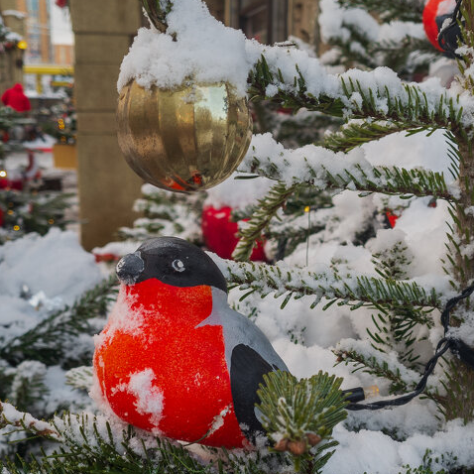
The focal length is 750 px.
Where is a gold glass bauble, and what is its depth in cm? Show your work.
Pixel: (183, 134)
Edges: (118, 130), (249, 137)
Apparent size = √((249 − 118)² + (137 − 130)²) = 131 px
True size ≈ 8.5 cm
Distance = focal length × true size ÷ apparent size = 750 × 8.5 ÷ 131 = 48.7 cm
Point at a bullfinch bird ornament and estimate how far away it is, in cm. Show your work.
Pixel: (180, 350)
Edges: (140, 246), (221, 445)
Apparent size = √((221 − 140)² + (445 − 246)²) = 215 px
True size ≈ 15.4 cm
Distance = focal length × true size ÷ apparent size = 750 × 15.4 ÷ 215 = 53.7 cm
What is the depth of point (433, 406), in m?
0.68
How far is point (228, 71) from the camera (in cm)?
47.7
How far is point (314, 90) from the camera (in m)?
0.51
